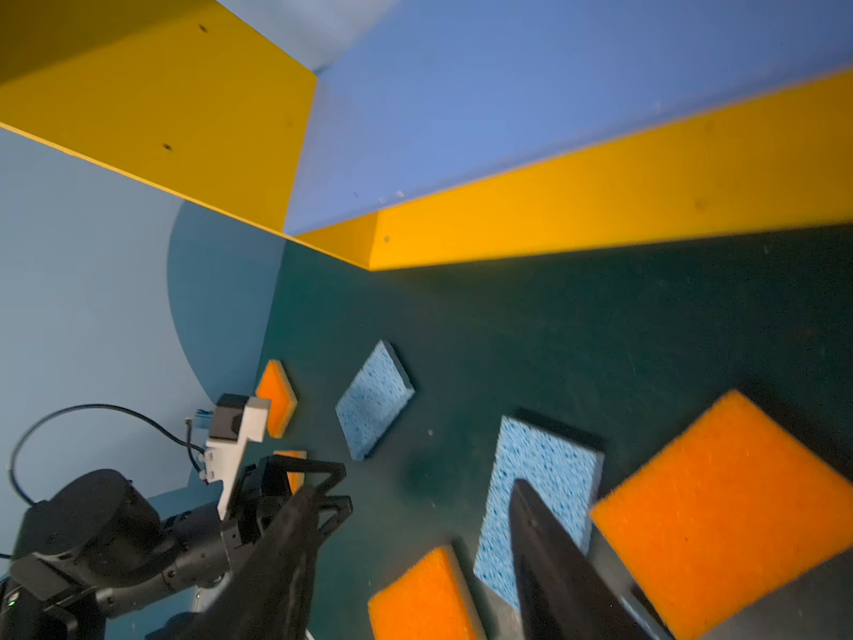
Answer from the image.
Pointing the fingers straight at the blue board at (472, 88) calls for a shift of 4.8 centimetres right and 9.5 centimetres up.
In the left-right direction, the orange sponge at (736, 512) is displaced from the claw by 18.0 centimetres right.
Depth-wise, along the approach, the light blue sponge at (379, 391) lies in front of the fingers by 27.8 centimetres.
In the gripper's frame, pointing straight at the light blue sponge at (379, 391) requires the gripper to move down.
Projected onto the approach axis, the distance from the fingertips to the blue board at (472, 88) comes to 21.3 centimetres.
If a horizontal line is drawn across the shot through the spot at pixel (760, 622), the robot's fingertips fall above it.
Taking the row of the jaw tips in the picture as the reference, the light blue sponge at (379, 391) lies above it.
